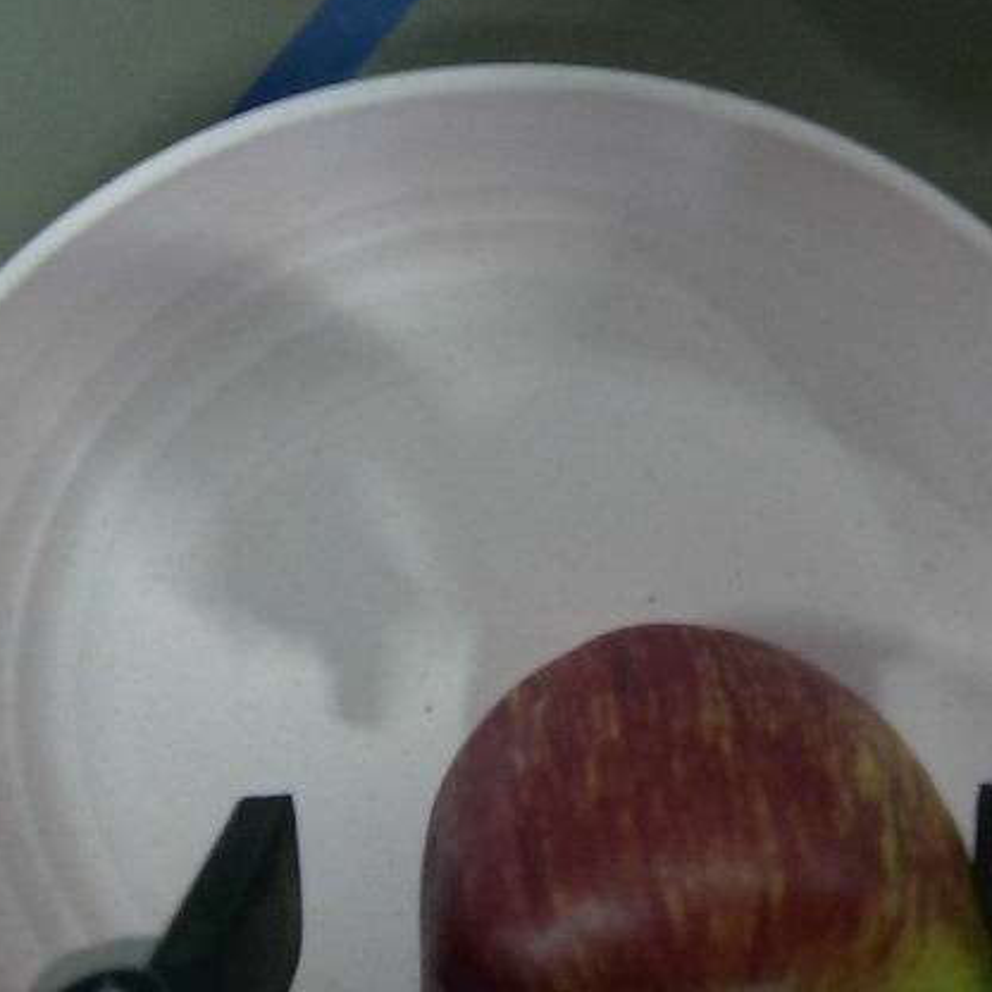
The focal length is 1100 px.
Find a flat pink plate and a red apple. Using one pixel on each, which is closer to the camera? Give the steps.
Flat pink plate: at (487, 370), depth ≈ 16.7 cm
Red apple: at (702, 826), depth ≈ 12.3 cm
Depths: 12.3 < 16.7
Closer to the camera: red apple
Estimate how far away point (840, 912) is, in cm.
11.8
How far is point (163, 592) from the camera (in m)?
0.172
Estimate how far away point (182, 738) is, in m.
0.176
